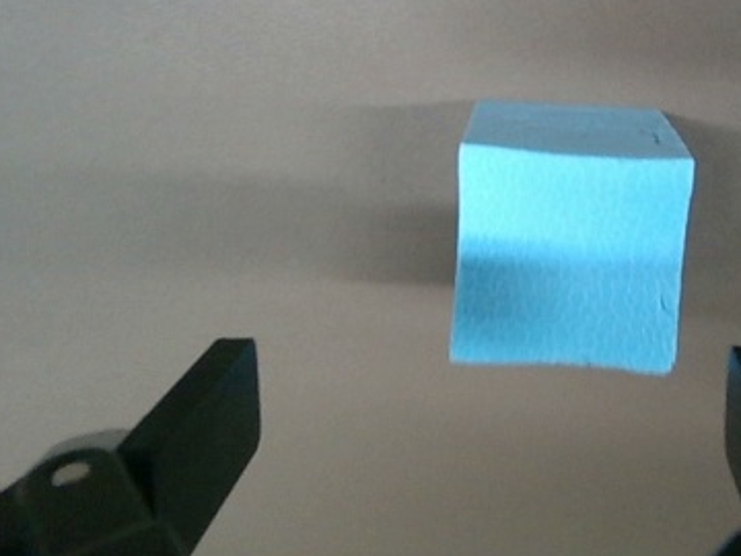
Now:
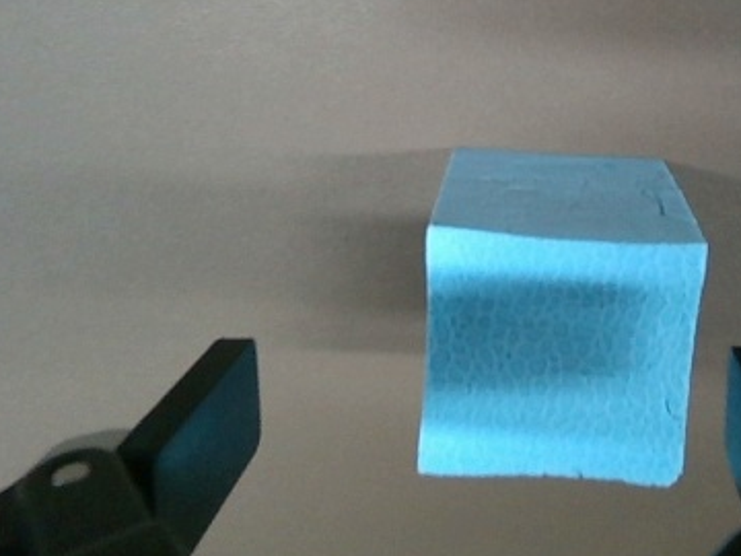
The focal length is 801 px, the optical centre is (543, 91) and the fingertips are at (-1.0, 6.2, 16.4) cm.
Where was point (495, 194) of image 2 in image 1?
[514, 128]
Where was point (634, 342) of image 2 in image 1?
[633, 244]
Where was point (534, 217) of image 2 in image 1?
[548, 141]
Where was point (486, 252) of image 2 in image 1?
[509, 165]
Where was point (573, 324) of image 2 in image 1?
[582, 227]
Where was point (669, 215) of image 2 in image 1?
[663, 143]
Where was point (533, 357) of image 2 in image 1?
[548, 257]
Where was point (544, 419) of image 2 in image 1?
[557, 312]
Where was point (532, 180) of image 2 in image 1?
[546, 120]
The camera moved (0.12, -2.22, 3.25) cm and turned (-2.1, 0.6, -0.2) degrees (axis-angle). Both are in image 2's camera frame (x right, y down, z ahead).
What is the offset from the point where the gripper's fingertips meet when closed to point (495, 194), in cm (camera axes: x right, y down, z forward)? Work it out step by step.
Same point in image 1: (514, 128)
Lens distortion: small
Corrected for the turn = (514, 128) rotated by (2.1, -0.6, 0.2) degrees = (506, 99)
Shift in y = 99 - 194 = -95 px
Pixels from centre = 99 - 91 = 8 px
Depth = (focal length * move down - pixels from centre * move ahead) / shift = (801 * (-2.22) - 8 * 3.25) / (-95) = (-1778.22 - 26) / (-95) = -1804.22 / (-95) = 19.0 cm
Right of the camera = (x - centre x) * depth / focal length = (495 - 543) * 19.0 / 801 = -1.1 cm
Down from the camera = (y - centre y) * depth / focal length = (194 - 91) * 19.0 / 801 = 2.4 cm
Offset = (right, down, depth) - fingertips = (-1.1, 2.4, 19.0) - (-1.0, 6.2, 16.4) = (-0.1, -3.8, 2.6) cm
Between the fingers? no
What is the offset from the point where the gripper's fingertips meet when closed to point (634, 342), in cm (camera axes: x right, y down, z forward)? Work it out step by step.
Same point in image 1: (633, 244)
Lens distortion: small
Corrected for the turn = (633, 244) rotated by (2.1, -0.6, 0.2) degrees = (623, 214)
Shift in y = 214 - 342 = -128 px
Pixels from centre = 214 - 91 = 123 px
Depth = (focal length * move down - pixels from centre * move ahead) / shift = (801 * (-2.22) - 123 * 3.25) / (-128) = (-1778.22 - 399.75) / (-128) = -2177.97 / (-128) = 17.0 cm
Right of the camera = (x - centre x) * depth / focal length = (634 - 543) * 17.0 / 801 = 1.9 cm
Down from the camera = (y - centre y) * depth / focal length = (342 - 91) * 17.0 / 801 = 5.3 cm
Offset = (right, down, depth) - fingertips = (1.9, 5.3, 17.0) - (-1.0, 6.2, 16.4) = (2.9, -0.9, 0.6) cm
Between the fingers? maybe
